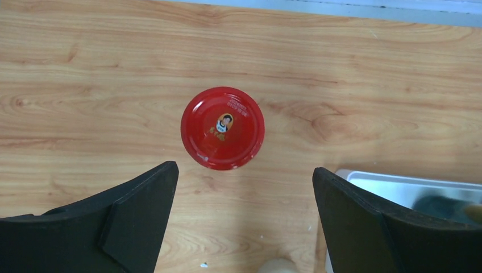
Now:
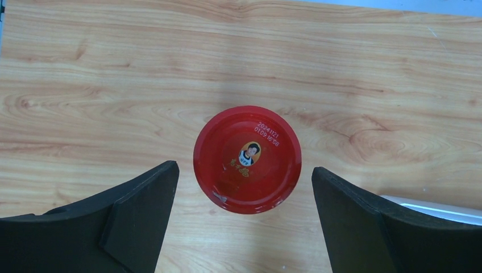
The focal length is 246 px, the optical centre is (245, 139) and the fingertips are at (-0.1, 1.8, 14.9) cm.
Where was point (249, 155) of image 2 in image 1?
[224, 124]
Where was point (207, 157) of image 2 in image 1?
[191, 129]
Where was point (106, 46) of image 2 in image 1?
[96, 49]
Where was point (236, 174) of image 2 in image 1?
[215, 139]
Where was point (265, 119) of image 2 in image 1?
[236, 96]
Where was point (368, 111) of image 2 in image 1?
[326, 99]
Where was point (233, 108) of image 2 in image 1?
[208, 90]
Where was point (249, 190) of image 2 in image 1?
[225, 150]
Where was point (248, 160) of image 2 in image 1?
[223, 127]
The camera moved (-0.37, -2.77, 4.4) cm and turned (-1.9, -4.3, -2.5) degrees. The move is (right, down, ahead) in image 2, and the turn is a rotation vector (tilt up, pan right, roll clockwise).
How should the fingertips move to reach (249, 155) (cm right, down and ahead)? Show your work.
Match in image 1: (224, 124)
Lens distortion: small
Without the rotation = (224, 124) rotated by (1.9, 4.3, 2.5) degrees = (243, 115)
Parallax in y = 115 − 155 = -40 px
Pixels from centre = 115 − 139 = -24 px
Depth = (focal length × move down − pixels from centre × move ahead) / parallax = (246 × (-2.77) − (-24) × 4.4) / (-40) = (-681.42 − (-105.6)) / (-40) = -575.82 / (-40) = 14.4 cm
Right of the camera = (x − centre x) × depth / focal length = (249 − 245) × 14.4 / 246 = 0.2 cm
Down from the camera = (y − centre y) × depth / focal length = (155 − 139) × 14.4 / 246 = 0.9 cm
Offset = (right, down, depth) − fingertips = (0.2, 0.9, 14.4) − (-0.1, 1.8, 14.9) = (0.3, -0.9, -0.5) cm
If I closed now, would that point be between the fingertips? yes
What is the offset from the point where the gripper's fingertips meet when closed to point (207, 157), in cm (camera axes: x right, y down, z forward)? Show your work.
Match in image 1: (191, 129)
Lens distortion: small
Without the rotation = (191, 129) rotated by (1.9, 4.3, 2.5) degrees = (211, 119)
Parallax in y = 119 − 157 = -38 px
Pixels from centre = 119 − 139 = -20 px
Depth = (focal length × move down − pixels from centre × move ahead) / parallax = (246 × (-2.77) − (-20) × 4.4) / (-38) = (-681.42 − (-88)) / (-38) = -593.42 / (-38) = 15.6 cm
Right of the camera = (x − centre x) × depth / focal length = (207 − 245) × 15.6 / 246 = -2.4 cm
Down from the camera = (y − centre y) × depth / focal length = (157 − 139) × 15.6 / 246 = 1.1 cm
Offset = (right, down, depth) − fingertips = (-2.4, 1.1, 15.6) − (-0.1, 1.8, 14.9) = (-2.3, -0.7, 0.7) cm
If I closed now, would that point be between the fingertips? maybe
